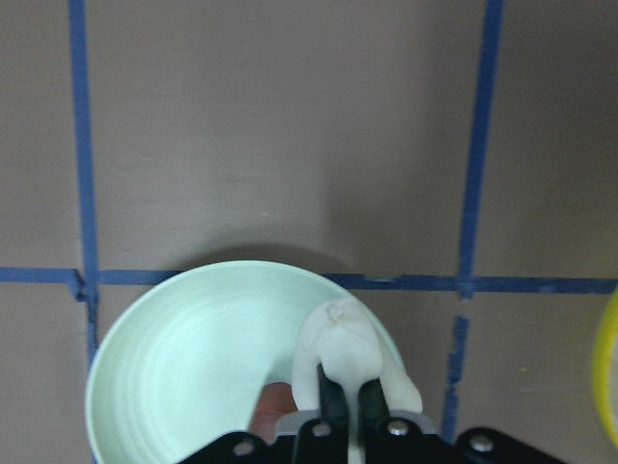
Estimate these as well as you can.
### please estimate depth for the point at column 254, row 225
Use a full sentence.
From the lens, the point at column 254, row 225 is about 28.1cm away.

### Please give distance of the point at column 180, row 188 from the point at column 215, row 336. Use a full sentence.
The direct distance between the point at column 180, row 188 and the point at column 215, row 336 works out to 9.7cm.

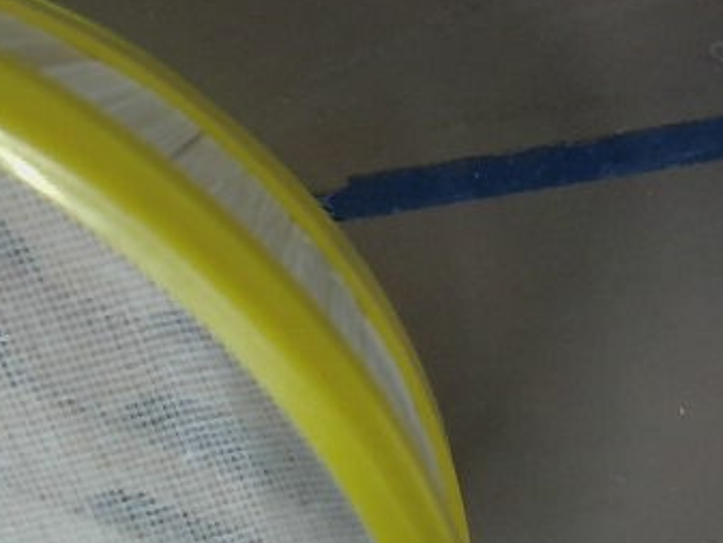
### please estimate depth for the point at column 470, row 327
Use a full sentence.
From the lens, the point at column 470, row 327 is about 24.4cm away.

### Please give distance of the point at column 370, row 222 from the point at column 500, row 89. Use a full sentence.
The direct distance between the point at column 370, row 222 and the point at column 500, row 89 works out to 4.3cm.

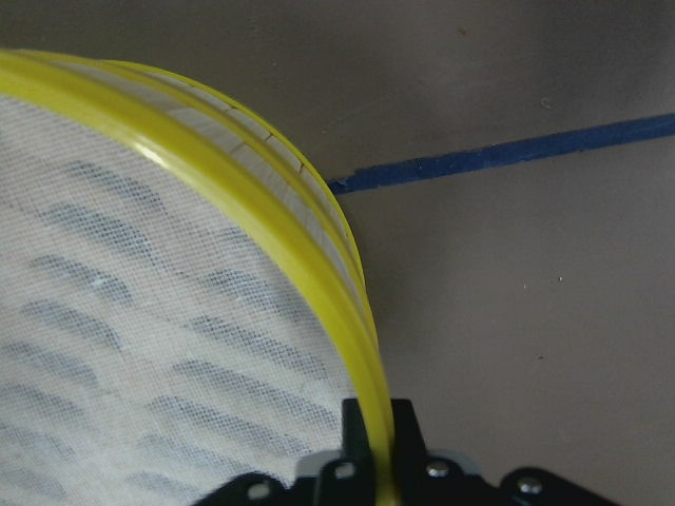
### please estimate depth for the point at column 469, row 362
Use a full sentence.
From the lens, the point at column 469, row 362 is about 25.6cm away.

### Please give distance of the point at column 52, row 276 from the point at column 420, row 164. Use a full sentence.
The direct distance between the point at column 52, row 276 and the point at column 420, row 164 works out to 15.3cm.

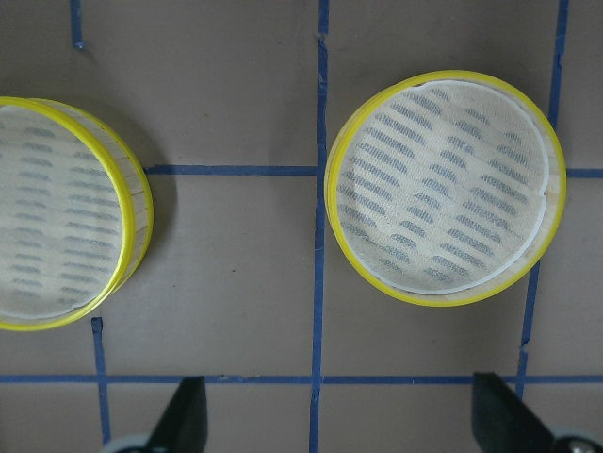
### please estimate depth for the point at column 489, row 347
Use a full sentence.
From the lens, the point at column 489, row 347 is about 49.8cm away.

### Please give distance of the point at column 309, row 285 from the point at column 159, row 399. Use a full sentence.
The direct distance between the point at column 309, row 285 and the point at column 159, row 399 works out to 22.1cm.

